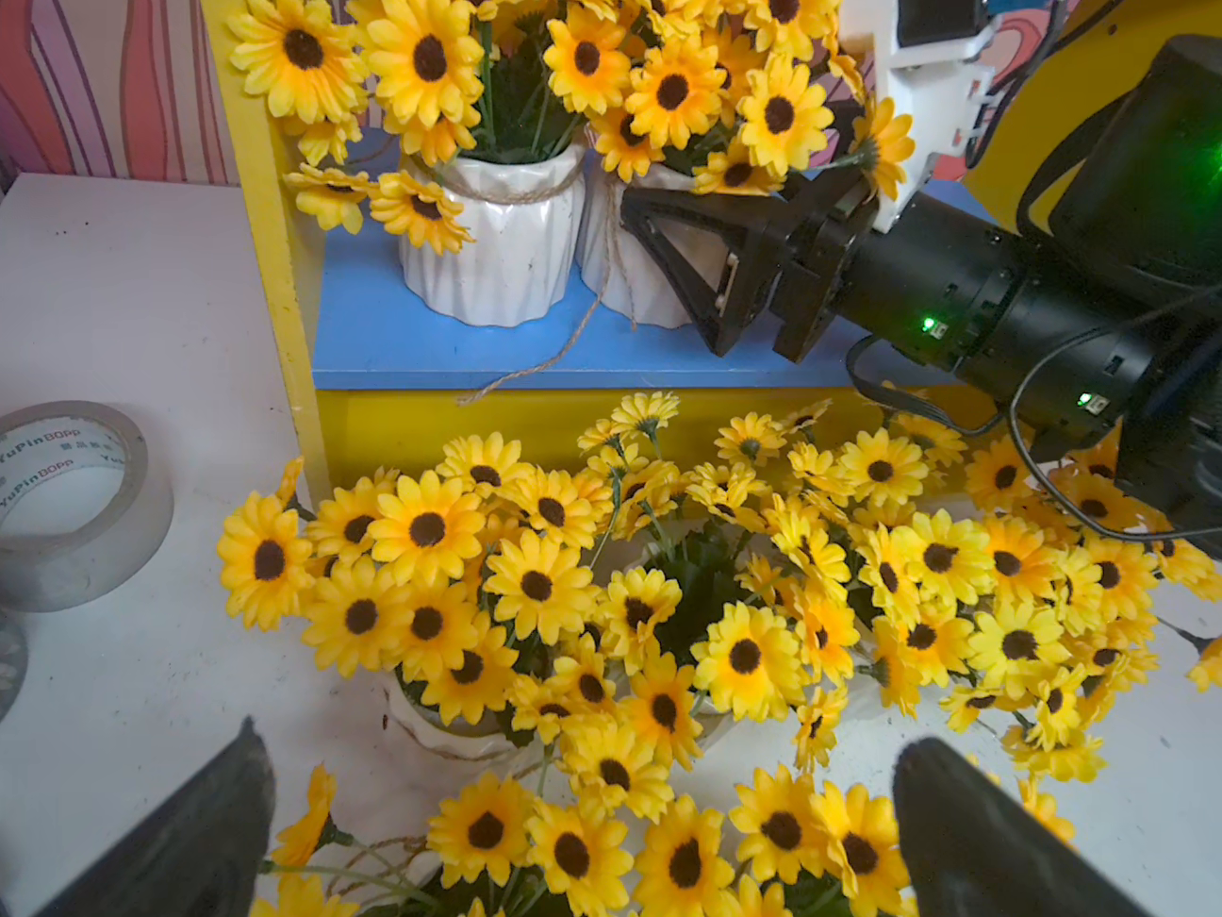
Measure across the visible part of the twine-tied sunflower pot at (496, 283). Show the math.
True size ≈ 7.5 cm
Edges: (491, 163), (495, 325)
Size in pixels = sqrt((495 - 491)^2 + (325 - 163)^2) = 162 px
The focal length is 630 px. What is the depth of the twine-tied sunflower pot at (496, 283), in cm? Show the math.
Depth = focal length * true size / size in pixels = 630 * 7.5 / 162 = 29.2 cm
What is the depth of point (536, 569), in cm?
22.5
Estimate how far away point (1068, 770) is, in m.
0.264
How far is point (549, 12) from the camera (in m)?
0.242
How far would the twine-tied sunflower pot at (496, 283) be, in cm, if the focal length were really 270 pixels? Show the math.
Depth = focal length * true size / size in pixels = 270 * 7.5 / 162 = 12.5 cm
